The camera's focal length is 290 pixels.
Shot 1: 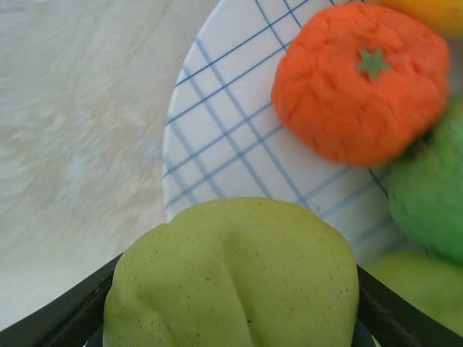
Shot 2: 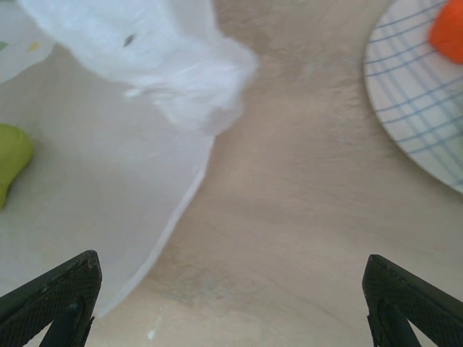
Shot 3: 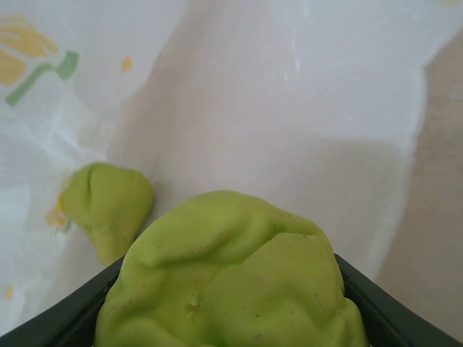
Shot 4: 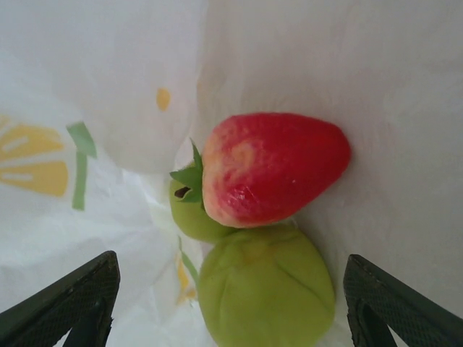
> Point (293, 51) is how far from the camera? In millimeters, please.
In this image, the depth of point (293, 51) is roughly 166 millimeters.
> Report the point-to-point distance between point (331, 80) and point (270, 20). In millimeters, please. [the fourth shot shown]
The real-world distance between point (331, 80) and point (270, 20) is approximately 67 millimeters.
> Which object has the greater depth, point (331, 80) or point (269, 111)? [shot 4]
Of point (331, 80) and point (269, 111), the more remote from the camera is point (269, 111).
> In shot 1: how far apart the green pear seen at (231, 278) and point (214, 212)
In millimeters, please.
Straight-line distance, the green pear seen at (231, 278) to point (214, 212): 19 millimeters.
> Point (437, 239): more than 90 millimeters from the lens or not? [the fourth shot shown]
yes
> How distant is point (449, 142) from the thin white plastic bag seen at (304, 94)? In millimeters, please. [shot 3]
The distance of the thin white plastic bag seen at (304, 94) from point (449, 142) is about 92 millimeters.
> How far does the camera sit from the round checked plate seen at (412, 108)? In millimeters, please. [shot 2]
Seen from the camera, the round checked plate seen at (412, 108) lies at a depth of 247 millimeters.
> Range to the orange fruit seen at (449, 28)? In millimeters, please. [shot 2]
The distance from the camera to the orange fruit seen at (449, 28) comes out to 232 millimeters.
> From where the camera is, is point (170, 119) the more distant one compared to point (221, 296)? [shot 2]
yes
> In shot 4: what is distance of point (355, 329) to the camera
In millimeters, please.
The picture puts point (355, 329) at a depth of 87 millimeters.
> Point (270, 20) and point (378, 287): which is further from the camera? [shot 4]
Of point (270, 20) and point (378, 287), the one sitting further away is point (270, 20).
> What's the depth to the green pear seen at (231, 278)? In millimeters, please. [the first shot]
The estimated depth of the green pear seen at (231, 278) from the camera is 71 millimeters.
